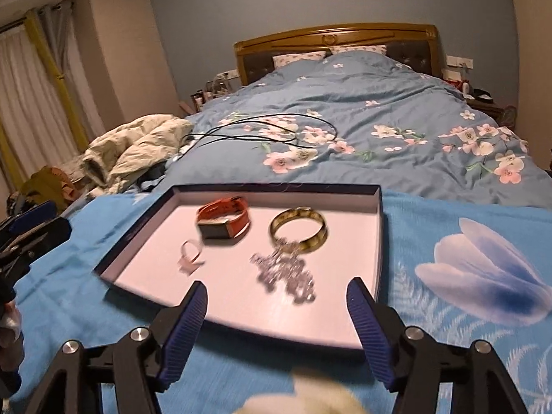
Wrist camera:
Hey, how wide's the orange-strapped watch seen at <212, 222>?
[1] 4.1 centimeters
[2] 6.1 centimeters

2

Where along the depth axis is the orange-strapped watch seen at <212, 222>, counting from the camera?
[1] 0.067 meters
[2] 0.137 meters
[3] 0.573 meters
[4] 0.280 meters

4

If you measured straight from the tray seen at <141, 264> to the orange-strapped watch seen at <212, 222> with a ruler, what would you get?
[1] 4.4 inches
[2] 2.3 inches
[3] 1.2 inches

1

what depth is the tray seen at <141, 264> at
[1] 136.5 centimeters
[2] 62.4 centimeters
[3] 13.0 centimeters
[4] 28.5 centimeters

4

